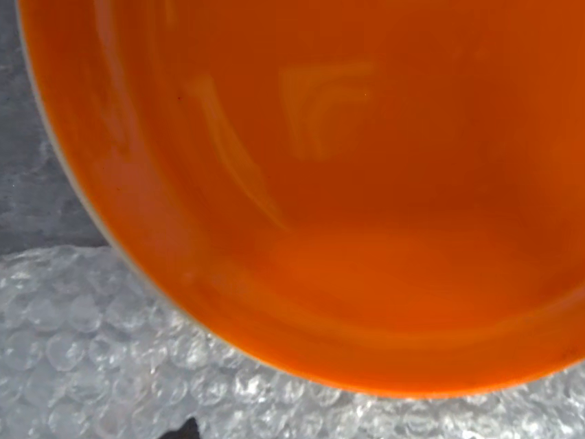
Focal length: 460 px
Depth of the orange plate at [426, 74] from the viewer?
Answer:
around 10.2 centimeters
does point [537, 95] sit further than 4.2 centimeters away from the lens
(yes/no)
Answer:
yes
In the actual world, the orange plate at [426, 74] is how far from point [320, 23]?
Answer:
around 2.6 centimeters
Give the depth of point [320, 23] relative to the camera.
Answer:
around 10.4 centimeters
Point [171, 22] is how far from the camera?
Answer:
around 10.9 centimeters
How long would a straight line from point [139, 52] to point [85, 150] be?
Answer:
around 2.2 centimeters
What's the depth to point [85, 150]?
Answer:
around 10.8 centimeters
